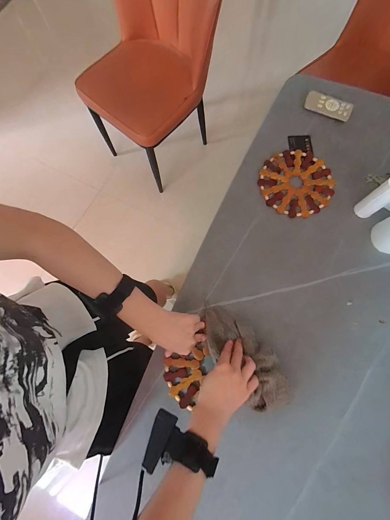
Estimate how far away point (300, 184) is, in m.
0.52
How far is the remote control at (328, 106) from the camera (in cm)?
55.3
